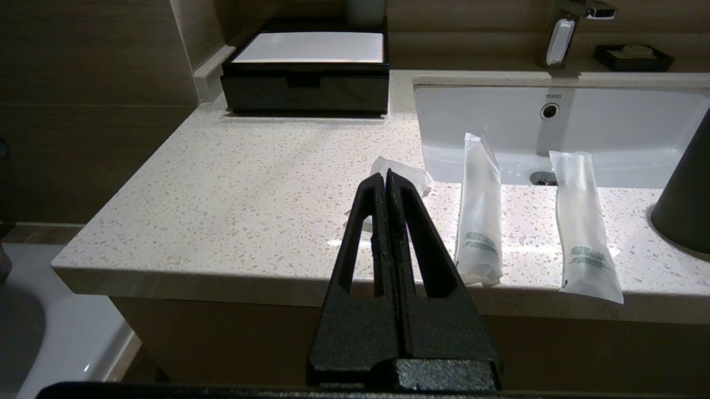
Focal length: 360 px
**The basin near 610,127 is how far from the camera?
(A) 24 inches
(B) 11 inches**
A

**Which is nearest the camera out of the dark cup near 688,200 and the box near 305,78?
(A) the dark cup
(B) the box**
A

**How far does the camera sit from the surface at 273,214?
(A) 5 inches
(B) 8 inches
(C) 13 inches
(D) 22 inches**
C

